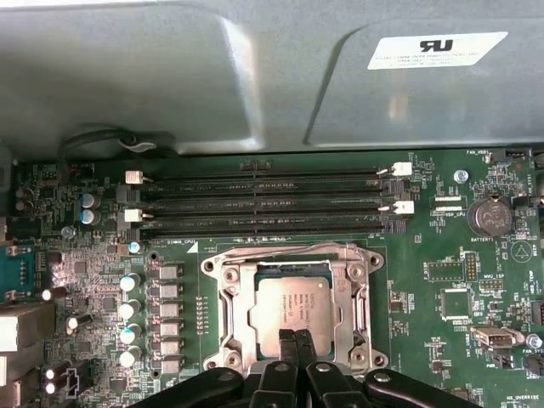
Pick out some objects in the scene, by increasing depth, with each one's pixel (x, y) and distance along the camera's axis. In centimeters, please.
1. white label sticker: [468, 48], 8.8 cm
2. black cable: [126, 136], 16.4 cm
3. silver cylindrical capacitor: [52, 373], 17.7 cm
4. silver cylindrical capacitor: [74, 323], 17.9 cm
5. silver cylindrical capacitor: [127, 359], 18.2 cm
6. silver cylindrical capacitor: [132, 332], 18.2 cm
7. silver cylindrical capacitor: [128, 309], 18.3 cm
8. silver cylindrical capacitor: [130, 281], 18.4 cm
9. silver cylindrical capacitor: [56, 292], 18.4 cm
10. metal CPU socket bracket: [235, 270], 18.4 cm
11. silver cylindrical capacitor: [90, 217], 18.6 cm
12. silver cylindrical capacitor: [89, 201], 18.7 cm
13. black RAM slot: [257, 230], 19.0 cm
14. green motherboard: [456, 297], 19.0 cm
15. silver cylindrical capacitor: [21, 206], 19.0 cm
16. black RAM slot: [258, 205], 19.1 cm

